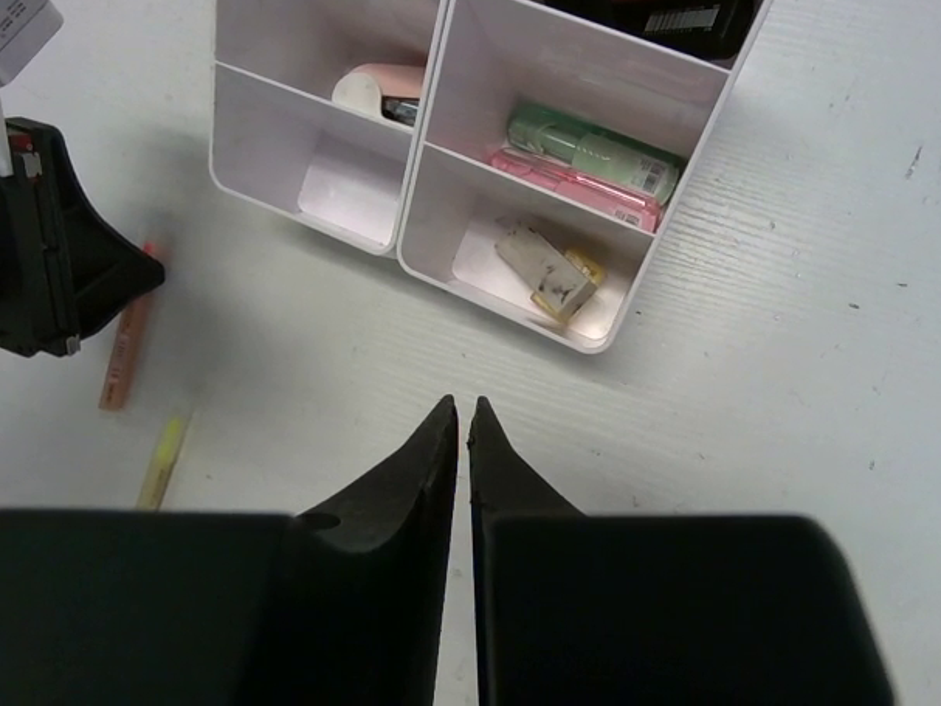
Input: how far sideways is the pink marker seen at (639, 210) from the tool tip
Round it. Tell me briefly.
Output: Should be 7 centimetres right.
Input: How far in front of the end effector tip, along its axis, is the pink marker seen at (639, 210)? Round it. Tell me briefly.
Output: The pink marker seen at (639, 210): 14 centimetres.
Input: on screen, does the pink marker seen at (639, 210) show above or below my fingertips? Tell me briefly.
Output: The pink marker seen at (639, 210) appears above the fingertips in the image.
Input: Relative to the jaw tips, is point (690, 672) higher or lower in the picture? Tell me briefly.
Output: Point (690, 672) is lower in the picture.
